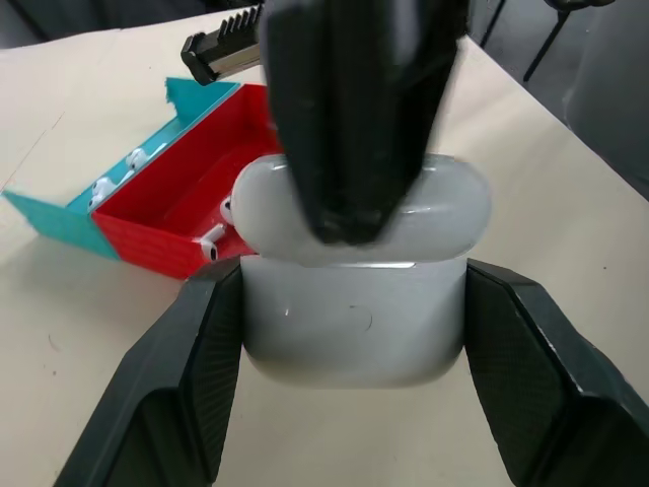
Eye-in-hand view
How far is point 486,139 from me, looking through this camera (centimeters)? about 33.2 cm
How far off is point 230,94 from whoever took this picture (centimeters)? about 33.4 cm
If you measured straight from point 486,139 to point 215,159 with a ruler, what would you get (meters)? about 0.227 m
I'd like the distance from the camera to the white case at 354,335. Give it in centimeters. about 8.3 cm
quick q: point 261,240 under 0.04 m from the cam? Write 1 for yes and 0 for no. 0
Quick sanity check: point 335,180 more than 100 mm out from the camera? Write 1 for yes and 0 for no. 0
